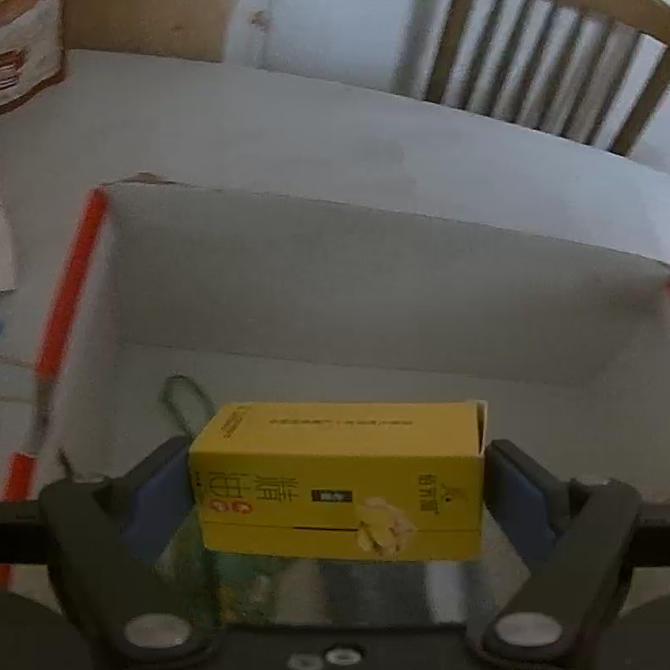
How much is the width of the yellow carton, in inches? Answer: approx. 1.5 inches
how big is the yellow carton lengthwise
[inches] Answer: approx. 2.5 inches
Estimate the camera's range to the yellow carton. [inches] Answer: approx. 5.2 inches
